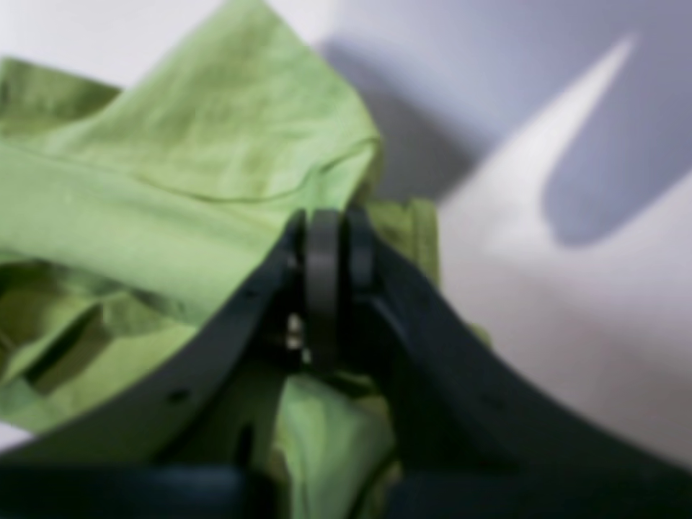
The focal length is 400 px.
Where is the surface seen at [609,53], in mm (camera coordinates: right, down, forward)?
(104, -81, 157)

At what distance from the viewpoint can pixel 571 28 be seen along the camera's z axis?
0.522 ft

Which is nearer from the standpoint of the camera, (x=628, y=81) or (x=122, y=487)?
(x=122, y=487)

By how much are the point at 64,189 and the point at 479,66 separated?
17.3cm

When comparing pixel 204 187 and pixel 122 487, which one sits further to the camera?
pixel 204 187

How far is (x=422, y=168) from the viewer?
0.544ft

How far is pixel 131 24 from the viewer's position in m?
0.183

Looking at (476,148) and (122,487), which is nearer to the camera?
(122,487)

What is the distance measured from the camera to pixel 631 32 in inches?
6.15

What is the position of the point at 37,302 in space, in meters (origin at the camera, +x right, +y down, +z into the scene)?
(-0.129, 0.018, 0.161)

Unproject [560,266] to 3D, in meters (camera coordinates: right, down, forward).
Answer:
(0.085, 0.003, 0.158)

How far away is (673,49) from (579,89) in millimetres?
37

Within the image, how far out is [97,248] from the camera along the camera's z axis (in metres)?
0.146

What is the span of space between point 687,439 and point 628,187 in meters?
0.099

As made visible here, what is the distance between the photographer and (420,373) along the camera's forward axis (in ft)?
0.216

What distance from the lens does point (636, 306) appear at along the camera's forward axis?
0.154m

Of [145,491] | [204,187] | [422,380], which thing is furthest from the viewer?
[204,187]

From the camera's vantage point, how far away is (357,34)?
0.169m

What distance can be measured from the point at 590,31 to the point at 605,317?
0.371 feet

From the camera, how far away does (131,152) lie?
0.151m

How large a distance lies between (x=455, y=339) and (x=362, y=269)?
2.6cm

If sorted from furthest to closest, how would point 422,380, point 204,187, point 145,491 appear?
point 204,187 > point 422,380 > point 145,491

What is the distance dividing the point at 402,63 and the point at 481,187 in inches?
2.44
